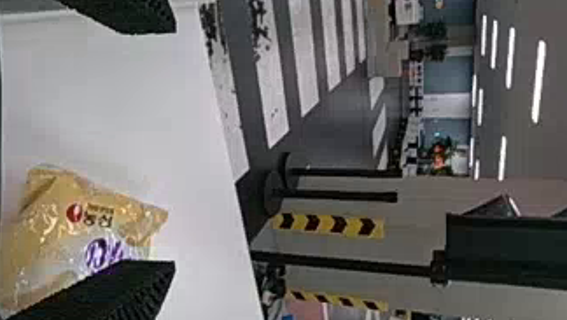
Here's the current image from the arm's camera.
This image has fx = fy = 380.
the point at (140, 208) camera range = 431 mm
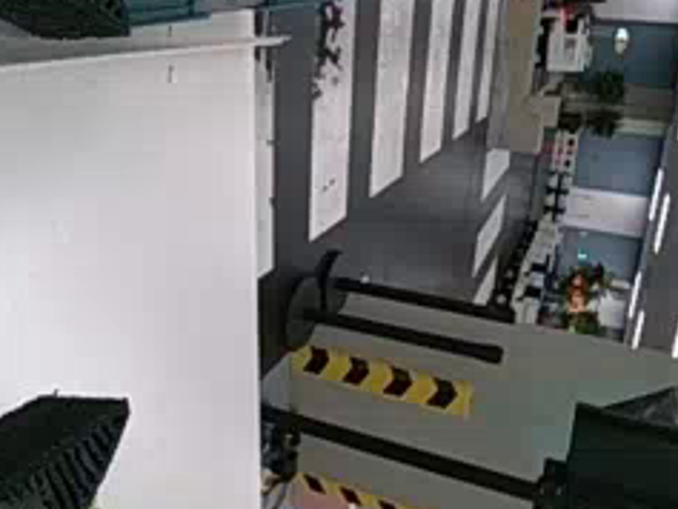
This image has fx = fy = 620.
the point at (390, 92) camera range = 3359 mm
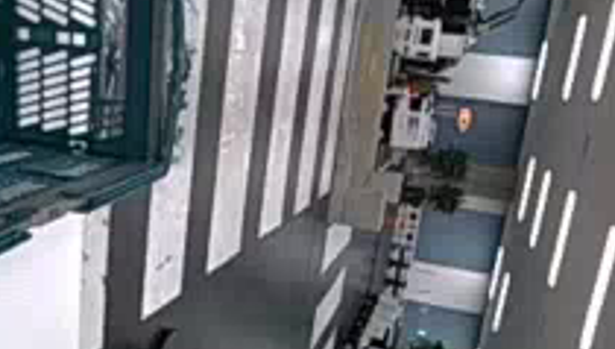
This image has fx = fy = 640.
the point at (525, 212) camera range = 11989 mm
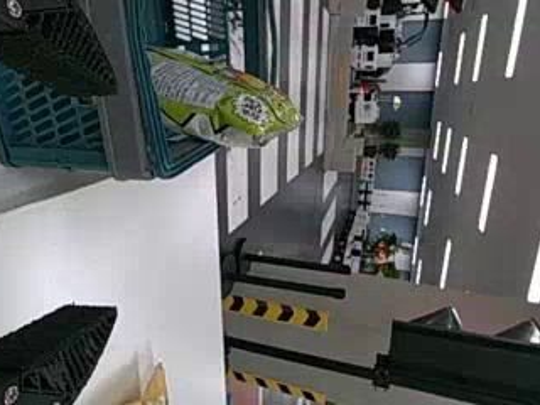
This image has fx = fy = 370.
the point at (475, 19) camera range = 8198 mm
